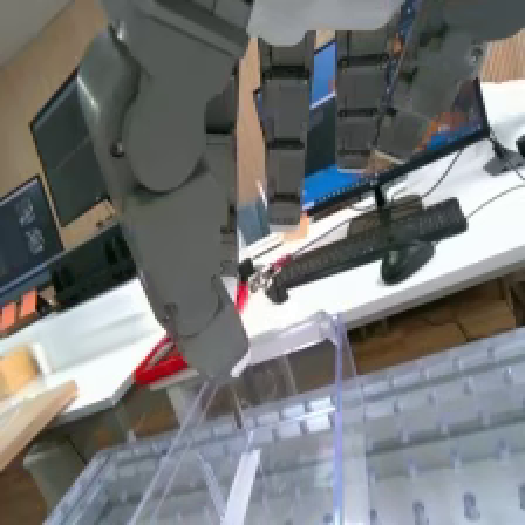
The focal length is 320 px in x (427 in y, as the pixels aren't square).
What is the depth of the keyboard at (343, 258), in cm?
65.9
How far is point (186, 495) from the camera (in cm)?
24.5
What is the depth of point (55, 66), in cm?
317.8
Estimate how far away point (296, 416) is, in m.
0.27
